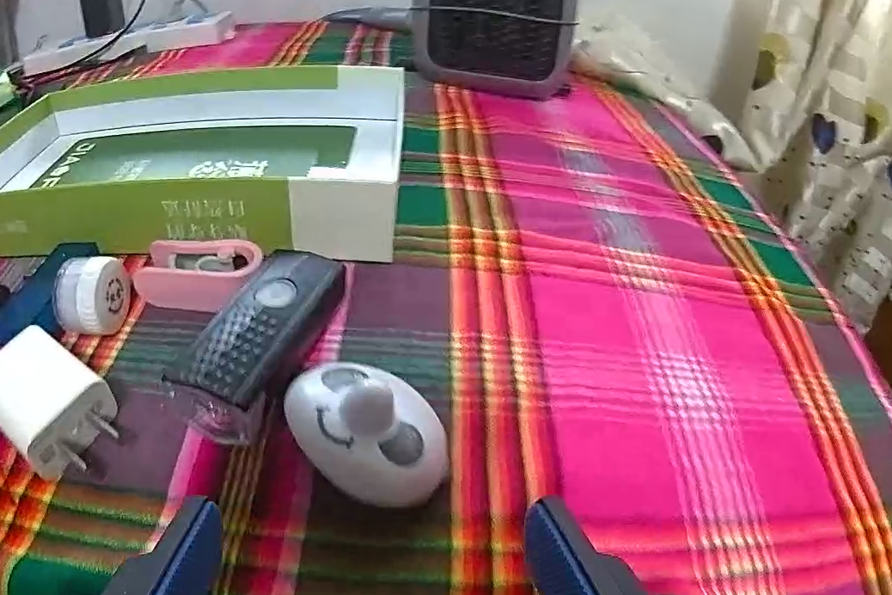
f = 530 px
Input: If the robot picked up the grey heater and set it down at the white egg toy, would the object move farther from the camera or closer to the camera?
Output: closer
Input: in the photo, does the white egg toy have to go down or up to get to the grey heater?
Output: up
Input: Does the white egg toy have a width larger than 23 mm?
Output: yes
